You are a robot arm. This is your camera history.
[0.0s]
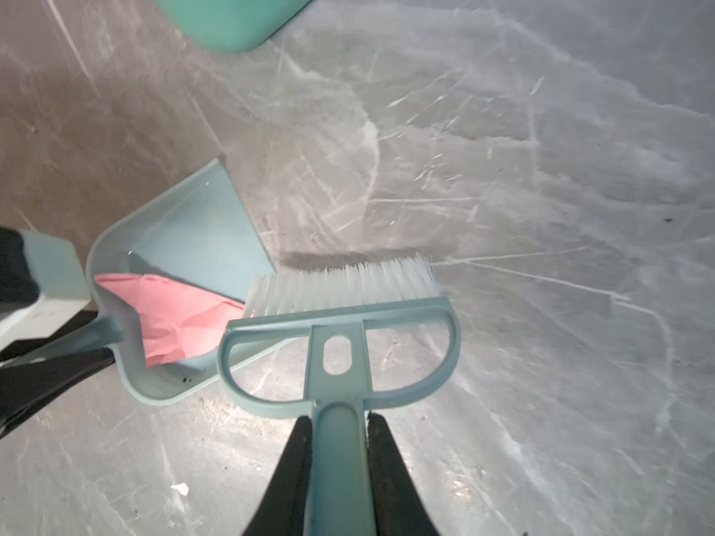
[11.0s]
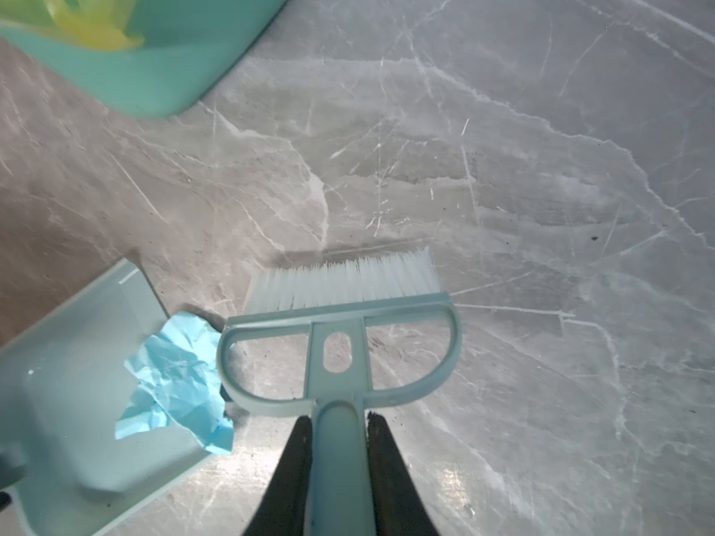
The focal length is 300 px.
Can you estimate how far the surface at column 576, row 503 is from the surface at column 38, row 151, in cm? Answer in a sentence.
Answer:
It's about 42 cm.
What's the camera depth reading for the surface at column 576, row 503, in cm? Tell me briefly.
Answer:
18 cm.
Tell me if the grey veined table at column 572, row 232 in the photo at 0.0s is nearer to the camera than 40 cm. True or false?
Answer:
True
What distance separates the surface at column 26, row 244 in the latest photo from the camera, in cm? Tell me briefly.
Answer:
Looks like 20 cm.
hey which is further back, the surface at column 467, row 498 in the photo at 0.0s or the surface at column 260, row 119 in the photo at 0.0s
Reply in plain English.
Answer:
Looks like the surface at column 260, row 119 in the photo at 0.0s.
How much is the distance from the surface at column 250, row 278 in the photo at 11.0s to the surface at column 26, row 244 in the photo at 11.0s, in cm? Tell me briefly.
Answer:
Roughly 17 cm.
